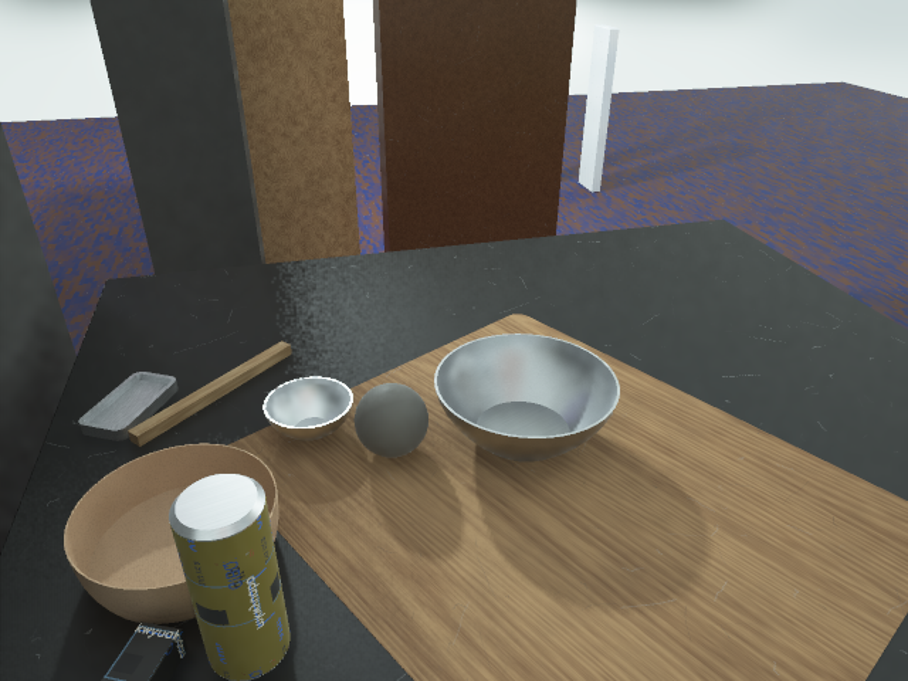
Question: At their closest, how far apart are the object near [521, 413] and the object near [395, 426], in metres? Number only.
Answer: 0.013

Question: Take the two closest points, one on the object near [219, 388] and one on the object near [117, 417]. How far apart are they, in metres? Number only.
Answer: 0.006

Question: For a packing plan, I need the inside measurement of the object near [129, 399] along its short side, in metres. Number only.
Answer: 0.042

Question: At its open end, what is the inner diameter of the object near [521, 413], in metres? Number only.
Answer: 0.163

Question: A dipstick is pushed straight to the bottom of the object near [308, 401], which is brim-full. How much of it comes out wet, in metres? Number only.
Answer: 0.031

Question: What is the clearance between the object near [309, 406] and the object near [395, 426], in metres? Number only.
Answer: 0.010

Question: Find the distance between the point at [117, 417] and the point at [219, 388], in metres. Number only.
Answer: 0.098

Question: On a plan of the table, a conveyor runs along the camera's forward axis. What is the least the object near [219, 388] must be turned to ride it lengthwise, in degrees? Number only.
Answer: 33

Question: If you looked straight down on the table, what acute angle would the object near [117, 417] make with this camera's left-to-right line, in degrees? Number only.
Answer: 76

